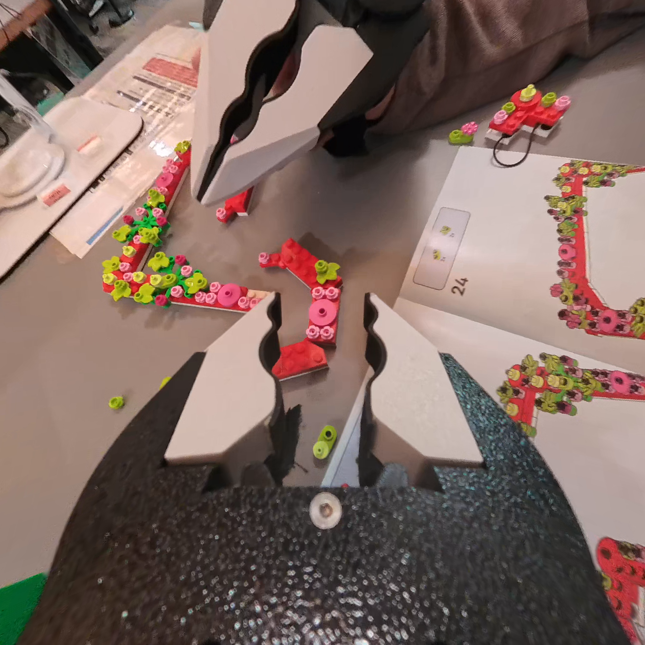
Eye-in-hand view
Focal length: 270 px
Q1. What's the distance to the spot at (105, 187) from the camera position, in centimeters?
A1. 25.6

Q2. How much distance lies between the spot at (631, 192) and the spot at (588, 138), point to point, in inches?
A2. 1.9

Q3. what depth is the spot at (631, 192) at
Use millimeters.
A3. 151

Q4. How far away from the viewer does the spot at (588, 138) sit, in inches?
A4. 6.7

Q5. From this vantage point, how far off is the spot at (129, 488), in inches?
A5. 2.2

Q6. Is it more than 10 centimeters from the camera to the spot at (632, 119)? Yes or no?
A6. Yes

